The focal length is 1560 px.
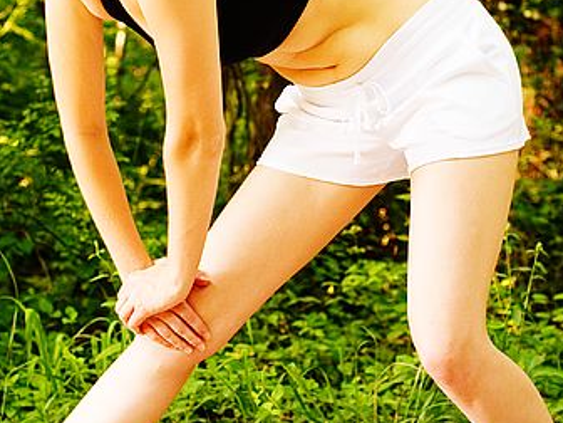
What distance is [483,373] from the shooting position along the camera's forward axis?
10.0 ft

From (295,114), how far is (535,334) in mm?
2170

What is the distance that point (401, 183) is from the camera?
19.9ft

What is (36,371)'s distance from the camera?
4.67m

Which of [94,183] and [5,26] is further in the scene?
[5,26]

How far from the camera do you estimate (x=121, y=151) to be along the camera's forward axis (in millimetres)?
6169

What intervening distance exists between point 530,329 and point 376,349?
0.51 m

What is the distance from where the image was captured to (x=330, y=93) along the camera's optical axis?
3.06 meters

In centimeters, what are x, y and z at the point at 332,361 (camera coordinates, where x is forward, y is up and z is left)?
(505, -48, -17)

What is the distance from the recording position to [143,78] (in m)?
6.51

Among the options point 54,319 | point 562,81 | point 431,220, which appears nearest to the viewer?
point 431,220

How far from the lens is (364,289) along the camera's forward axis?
5.49 m

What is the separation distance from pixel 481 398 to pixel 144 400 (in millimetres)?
678

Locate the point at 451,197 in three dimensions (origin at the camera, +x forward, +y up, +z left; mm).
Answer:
(2940, 27, -321)

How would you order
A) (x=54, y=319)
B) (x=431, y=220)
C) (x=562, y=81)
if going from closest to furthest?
(x=431, y=220), (x=54, y=319), (x=562, y=81)

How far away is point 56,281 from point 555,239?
1.93 meters

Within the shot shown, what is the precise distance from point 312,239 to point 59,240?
7.93 ft

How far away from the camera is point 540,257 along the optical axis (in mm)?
5935

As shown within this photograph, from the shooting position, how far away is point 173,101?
2.83m

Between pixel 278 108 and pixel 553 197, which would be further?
pixel 553 197

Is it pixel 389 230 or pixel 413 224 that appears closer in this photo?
pixel 413 224

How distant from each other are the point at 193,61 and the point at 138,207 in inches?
121

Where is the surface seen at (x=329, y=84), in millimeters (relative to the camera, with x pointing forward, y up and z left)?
(3060, 249, -94)
